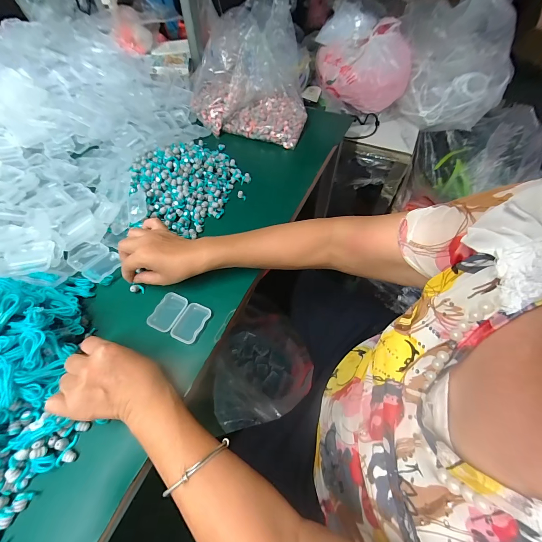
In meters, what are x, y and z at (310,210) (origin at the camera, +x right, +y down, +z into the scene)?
(0.142, -0.217, 0.963)

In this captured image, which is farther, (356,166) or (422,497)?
(356,166)

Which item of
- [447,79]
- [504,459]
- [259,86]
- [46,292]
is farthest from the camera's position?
[447,79]

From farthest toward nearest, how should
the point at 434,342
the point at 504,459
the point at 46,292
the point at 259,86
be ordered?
the point at 259,86 → the point at 46,292 → the point at 434,342 → the point at 504,459

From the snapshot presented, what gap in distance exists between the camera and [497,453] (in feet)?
0.561

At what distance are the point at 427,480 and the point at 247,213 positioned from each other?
0.725 meters

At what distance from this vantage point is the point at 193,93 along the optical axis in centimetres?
67.2

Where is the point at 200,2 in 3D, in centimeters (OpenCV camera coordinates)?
(-19.1, -72.6, 72.5)

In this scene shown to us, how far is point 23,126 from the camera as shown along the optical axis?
537 millimetres

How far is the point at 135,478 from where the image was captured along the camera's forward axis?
28.7 centimetres

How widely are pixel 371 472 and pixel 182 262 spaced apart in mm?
319

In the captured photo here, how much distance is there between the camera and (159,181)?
474mm

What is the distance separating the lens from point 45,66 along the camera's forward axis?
596 millimetres

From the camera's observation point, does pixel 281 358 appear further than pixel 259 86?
Yes

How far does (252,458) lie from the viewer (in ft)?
1.474

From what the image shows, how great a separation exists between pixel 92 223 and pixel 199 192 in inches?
7.29

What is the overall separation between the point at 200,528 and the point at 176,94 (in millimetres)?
834

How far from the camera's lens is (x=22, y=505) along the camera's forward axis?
266 millimetres

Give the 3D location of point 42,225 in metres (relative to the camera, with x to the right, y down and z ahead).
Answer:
(-0.353, -0.070, 0.414)

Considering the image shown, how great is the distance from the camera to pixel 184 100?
0.689 m

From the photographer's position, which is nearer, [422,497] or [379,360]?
[422,497]

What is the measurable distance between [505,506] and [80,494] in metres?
0.367
